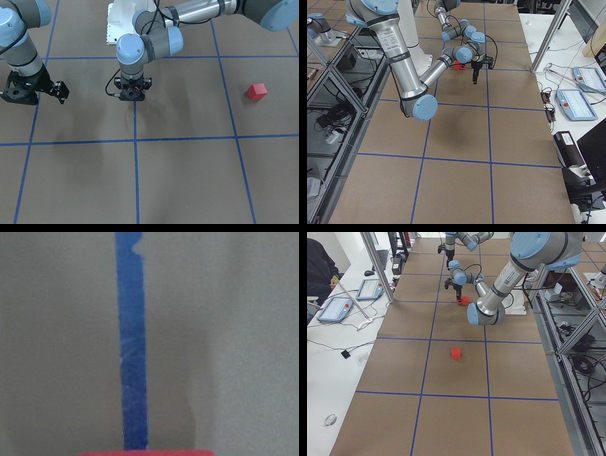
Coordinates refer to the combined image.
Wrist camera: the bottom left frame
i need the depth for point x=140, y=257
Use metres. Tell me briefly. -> The range from the camera to point x=140, y=257 is 0.162 metres.
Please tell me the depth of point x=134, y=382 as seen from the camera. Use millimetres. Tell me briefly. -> The z-distance from the camera to point x=134, y=382 is 174 millimetres.
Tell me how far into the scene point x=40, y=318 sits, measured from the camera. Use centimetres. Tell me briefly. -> Relative to the camera, point x=40, y=318 sits at a depth of 16.5 centimetres.
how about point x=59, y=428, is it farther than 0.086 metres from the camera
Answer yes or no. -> yes
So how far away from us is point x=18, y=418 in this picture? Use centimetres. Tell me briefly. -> Relative to the camera, point x=18, y=418 sits at a depth of 17.4 centimetres.
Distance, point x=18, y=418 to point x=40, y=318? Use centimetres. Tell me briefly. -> The straight-line distance between point x=18, y=418 and point x=40, y=318 is 4.1 centimetres.
